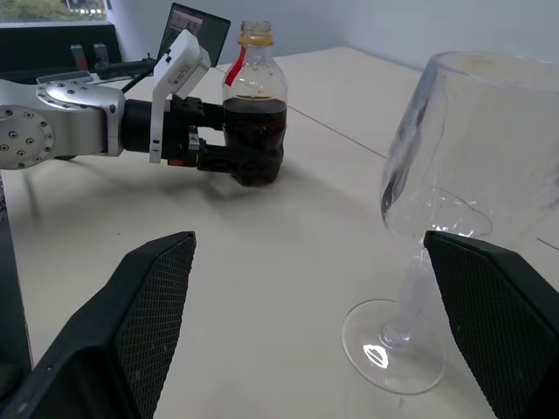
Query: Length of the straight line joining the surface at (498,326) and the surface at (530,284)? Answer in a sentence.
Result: The surface at (530,284) lies at a distance from the surface at (498,326) of about 11 mm.
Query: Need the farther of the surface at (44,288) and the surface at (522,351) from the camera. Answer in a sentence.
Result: Of the surface at (44,288) and the surface at (522,351), the one farther from the camera is the surface at (44,288).
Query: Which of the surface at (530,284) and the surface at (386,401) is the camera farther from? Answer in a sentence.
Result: Depth comparison of the surface at (530,284) and the surface at (386,401): the farther is the surface at (386,401).
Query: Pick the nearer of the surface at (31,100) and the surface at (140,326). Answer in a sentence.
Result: Between the surface at (31,100) and the surface at (140,326), the one that comes first in depth is the surface at (140,326).
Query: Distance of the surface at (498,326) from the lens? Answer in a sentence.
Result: The surface at (498,326) has a depth from the camera of 70 mm.
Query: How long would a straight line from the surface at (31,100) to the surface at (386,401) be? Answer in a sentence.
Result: Measured in 3D, the distance from the surface at (31,100) to the surface at (386,401) is 351 mm.
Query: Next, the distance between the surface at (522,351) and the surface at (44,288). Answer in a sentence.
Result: Going straight from the surface at (522,351) to the surface at (44,288) covers 321 mm.
